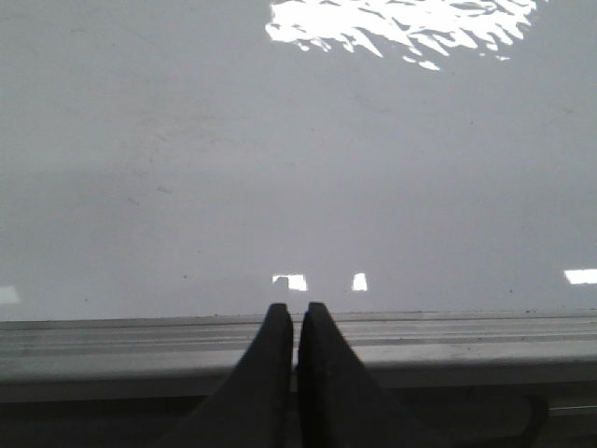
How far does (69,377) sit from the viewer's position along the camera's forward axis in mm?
157

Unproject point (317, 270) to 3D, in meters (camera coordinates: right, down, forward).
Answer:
(0.008, 0.027, 0.194)

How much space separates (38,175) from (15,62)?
0.06 meters

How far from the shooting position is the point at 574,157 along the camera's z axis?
9.01 inches

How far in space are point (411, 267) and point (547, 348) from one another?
0.199 ft

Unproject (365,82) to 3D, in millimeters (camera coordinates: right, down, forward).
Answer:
(33, -61, 230)

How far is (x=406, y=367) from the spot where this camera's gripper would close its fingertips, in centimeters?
8.0

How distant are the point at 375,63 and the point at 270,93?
55 mm

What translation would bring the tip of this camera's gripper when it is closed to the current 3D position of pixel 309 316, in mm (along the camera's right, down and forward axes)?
(3, -8, -13)

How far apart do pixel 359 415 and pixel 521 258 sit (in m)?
0.17

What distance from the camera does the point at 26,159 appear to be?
0.639 ft

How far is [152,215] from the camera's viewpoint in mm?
193

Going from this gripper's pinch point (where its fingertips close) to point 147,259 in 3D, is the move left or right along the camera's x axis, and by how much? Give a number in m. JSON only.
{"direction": "left", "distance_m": 0.060}

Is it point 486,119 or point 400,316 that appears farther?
point 486,119

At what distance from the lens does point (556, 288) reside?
0.664 feet

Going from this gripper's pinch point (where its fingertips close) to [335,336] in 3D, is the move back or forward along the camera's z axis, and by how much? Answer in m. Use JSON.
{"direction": "back", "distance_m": 0.022}

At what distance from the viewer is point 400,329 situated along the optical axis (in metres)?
0.18

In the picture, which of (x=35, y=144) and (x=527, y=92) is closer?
(x=35, y=144)

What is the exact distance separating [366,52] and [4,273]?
0.19 metres

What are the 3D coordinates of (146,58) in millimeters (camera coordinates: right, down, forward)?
(-71, -68, 215)

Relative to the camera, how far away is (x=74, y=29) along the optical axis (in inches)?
8.45

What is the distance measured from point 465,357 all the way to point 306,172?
0.335ft

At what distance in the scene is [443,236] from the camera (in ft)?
0.68

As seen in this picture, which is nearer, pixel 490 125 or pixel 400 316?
pixel 400 316

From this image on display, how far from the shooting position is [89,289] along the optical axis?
0.580 feet
